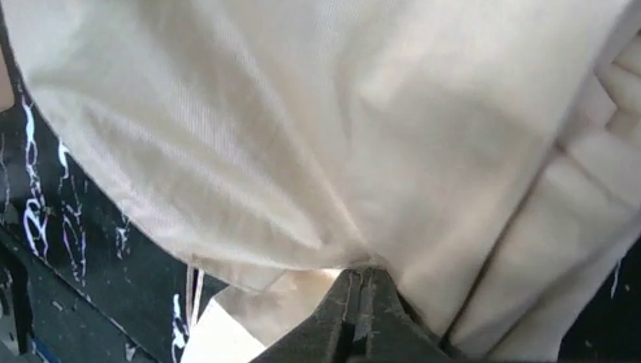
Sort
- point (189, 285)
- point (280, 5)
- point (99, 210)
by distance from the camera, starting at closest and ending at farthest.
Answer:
point (280, 5)
point (189, 285)
point (99, 210)

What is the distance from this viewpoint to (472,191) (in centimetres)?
11.9

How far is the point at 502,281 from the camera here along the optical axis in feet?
0.39

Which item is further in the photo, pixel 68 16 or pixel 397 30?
pixel 68 16

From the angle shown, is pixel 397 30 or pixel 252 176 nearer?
pixel 397 30

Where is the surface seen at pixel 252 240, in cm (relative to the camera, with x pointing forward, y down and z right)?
(16.2, 1.7, -1.9)

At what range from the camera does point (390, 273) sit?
0.14 meters

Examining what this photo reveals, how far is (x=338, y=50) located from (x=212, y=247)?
0.07 meters

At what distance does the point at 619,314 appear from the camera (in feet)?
0.38

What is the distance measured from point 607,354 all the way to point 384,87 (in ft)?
0.26

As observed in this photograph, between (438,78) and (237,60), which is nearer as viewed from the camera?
(438,78)

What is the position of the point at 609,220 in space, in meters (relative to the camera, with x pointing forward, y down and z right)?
(0.105, 0.008, 0.057)

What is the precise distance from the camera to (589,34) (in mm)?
98

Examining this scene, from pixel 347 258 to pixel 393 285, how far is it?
19 mm

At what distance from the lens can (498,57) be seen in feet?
0.36

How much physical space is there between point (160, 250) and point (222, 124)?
10.4 cm

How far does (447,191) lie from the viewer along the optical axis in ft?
0.40

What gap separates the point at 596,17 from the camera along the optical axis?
97 millimetres

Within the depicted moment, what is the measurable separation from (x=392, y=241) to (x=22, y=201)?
0.901 feet

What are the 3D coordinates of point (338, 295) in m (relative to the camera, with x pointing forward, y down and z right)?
(0.119, 0.024, 0.004)

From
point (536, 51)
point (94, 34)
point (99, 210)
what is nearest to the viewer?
point (536, 51)

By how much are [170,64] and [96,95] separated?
2.8 centimetres

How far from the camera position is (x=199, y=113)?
0.534ft
